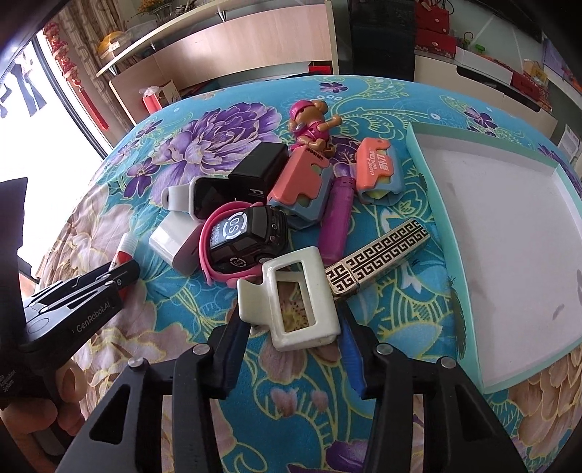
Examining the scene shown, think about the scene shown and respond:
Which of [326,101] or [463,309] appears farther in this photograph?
[326,101]

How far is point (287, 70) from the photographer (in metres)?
1.165

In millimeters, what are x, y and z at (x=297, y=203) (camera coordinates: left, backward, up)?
(-5, -148, 31)

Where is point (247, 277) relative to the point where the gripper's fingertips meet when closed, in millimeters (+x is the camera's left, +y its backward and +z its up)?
(27, -6, 20)

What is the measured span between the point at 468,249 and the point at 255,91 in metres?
0.383

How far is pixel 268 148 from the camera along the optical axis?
0.167 m

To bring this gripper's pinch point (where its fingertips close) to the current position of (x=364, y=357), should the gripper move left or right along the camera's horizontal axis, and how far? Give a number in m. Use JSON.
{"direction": "right", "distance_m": 0.026}

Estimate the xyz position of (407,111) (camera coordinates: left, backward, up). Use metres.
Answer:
(-0.156, -0.223, 0.185)

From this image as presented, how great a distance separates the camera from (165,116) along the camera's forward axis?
0.352 m

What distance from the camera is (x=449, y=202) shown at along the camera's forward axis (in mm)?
152

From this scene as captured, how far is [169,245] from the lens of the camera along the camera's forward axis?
150mm

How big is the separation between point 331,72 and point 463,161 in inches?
51.53

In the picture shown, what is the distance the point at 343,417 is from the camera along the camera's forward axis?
9.8 centimetres

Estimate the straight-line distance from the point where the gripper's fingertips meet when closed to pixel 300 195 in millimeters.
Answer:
79

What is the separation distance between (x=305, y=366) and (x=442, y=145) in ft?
0.804

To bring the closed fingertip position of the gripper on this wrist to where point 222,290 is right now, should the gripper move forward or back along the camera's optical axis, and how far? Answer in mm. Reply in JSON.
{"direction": "forward", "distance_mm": 20}

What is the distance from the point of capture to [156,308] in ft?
0.496

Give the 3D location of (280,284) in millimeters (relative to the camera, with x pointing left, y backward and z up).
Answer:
(5, -124, -19)

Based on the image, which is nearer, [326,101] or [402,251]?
[402,251]

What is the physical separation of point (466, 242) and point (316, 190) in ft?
0.412

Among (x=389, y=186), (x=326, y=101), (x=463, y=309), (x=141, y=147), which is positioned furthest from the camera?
(x=141, y=147)

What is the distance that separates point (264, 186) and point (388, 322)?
0.121 meters

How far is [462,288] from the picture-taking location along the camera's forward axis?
0.326 feet

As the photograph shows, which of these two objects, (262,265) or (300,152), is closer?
(262,265)

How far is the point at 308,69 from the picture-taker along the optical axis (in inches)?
44.24

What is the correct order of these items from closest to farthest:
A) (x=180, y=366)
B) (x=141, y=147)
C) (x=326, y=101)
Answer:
(x=180, y=366)
(x=326, y=101)
(x=141, y=147)

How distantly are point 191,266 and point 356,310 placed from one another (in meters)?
0.121
